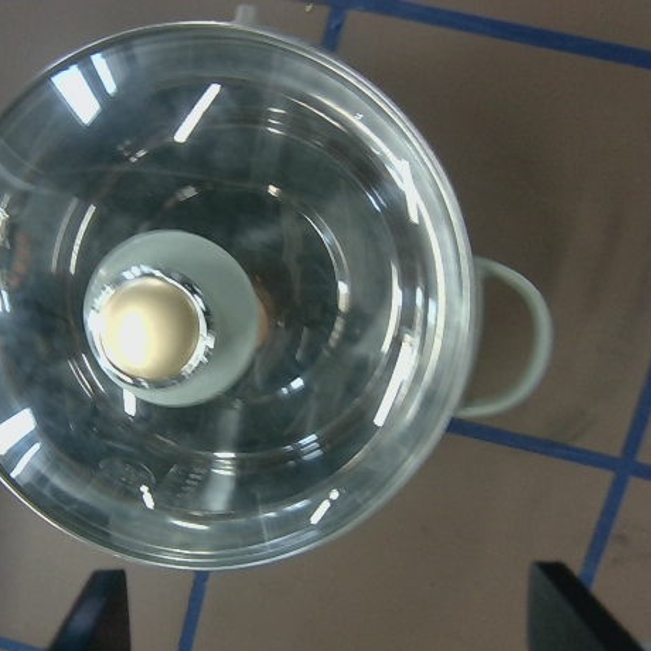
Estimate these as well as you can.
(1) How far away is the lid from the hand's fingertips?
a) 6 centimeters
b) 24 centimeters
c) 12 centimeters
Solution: c
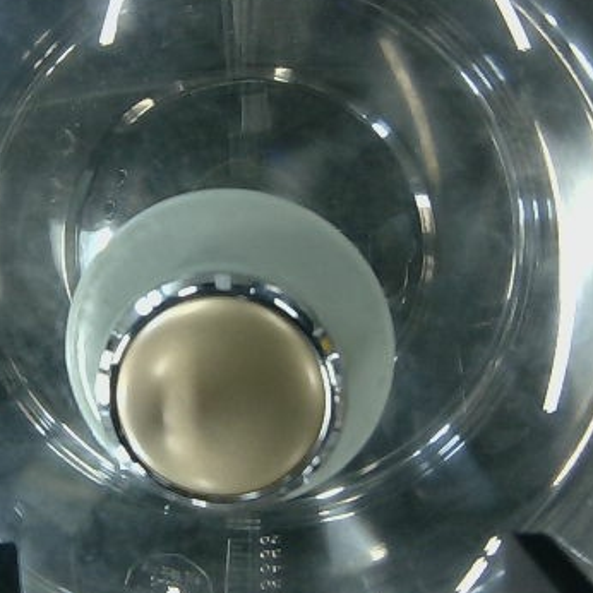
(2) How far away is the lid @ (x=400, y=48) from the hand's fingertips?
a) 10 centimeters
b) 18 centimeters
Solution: b
